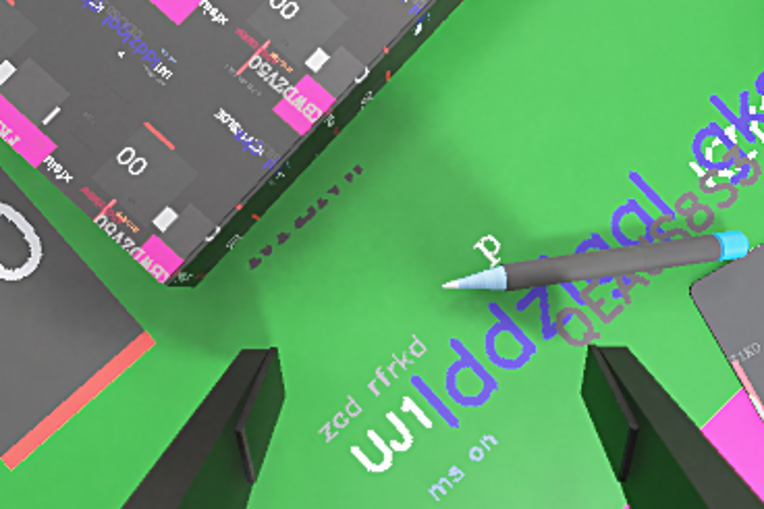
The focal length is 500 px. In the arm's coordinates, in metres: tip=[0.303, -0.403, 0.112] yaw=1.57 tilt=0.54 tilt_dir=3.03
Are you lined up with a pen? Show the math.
Pen: pixel (609, 262)
Going straight down, the gripper lands at: (427, 362)
Gap right in the image ~ 0.050 m
Gap up in the image ~ 0.027 m
Image right, in the arm's axes = (cos(yaw), sin(yaw)) = (cos(1.57), sin(1.57)) = (0.001, 1.000)
Image up, in the arm's axes = (-sin(yaw), cos(yaw)) = (-1.000, 0.001)
Move = gap right * image right + gap up * image up = 0.050 * (0.001, 1.000) + 0.027 * (-1.000, 0.001) = (-0.027, 0.050) m
Goal = tip + move = (0.303, -0.403) + (-0.027, 0.050) = (0.276, -0.353) m
Distance to move = sqrt((-0.027)**2 + 0.050**2) = 0.057 m
Lined up (within 0.02 m)? 0.057 >= 0.02, so no
